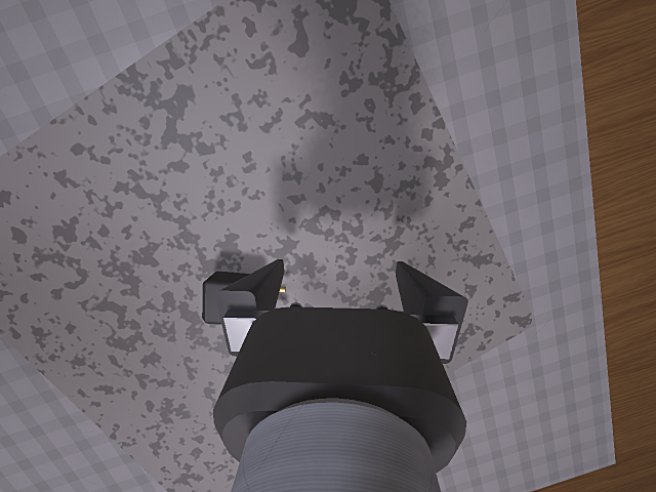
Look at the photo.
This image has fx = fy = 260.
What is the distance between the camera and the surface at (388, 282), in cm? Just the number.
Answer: 20.4
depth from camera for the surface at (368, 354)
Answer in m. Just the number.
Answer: 0.076
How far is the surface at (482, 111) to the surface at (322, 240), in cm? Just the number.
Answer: 14.5
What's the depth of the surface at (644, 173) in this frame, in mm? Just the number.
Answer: 1128
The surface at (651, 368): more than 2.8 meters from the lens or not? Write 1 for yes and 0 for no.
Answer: 0
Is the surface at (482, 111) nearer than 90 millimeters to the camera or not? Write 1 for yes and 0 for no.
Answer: 0
